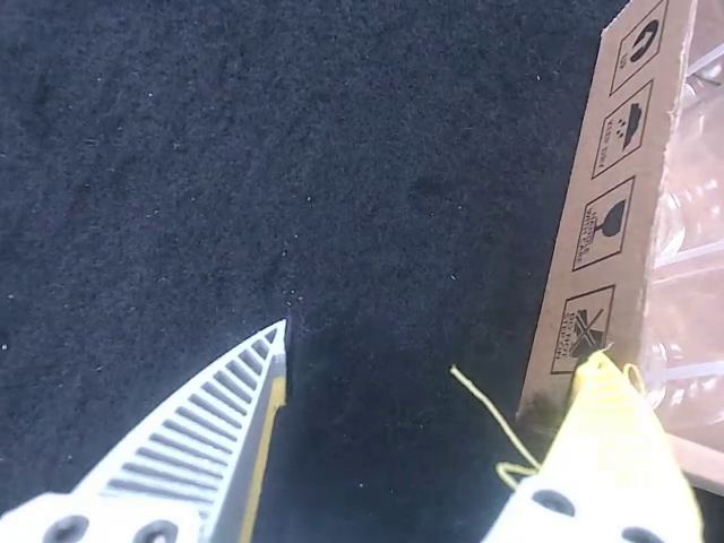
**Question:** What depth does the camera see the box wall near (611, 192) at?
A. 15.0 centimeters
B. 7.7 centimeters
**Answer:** A. 15.0 centimeters

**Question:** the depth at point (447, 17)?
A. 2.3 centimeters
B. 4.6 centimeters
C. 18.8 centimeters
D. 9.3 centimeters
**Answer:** C. 18.8 centimeters

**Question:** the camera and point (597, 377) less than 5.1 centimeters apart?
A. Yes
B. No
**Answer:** B. No

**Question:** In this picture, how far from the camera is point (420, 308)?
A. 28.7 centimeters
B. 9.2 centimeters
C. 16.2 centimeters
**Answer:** C. 16.2 centimeters

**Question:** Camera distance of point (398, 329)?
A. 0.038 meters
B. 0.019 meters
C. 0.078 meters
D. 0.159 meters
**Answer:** D. 0.159 meters

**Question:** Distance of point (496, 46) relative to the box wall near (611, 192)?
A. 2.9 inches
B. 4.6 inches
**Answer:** A. 2.9 inches

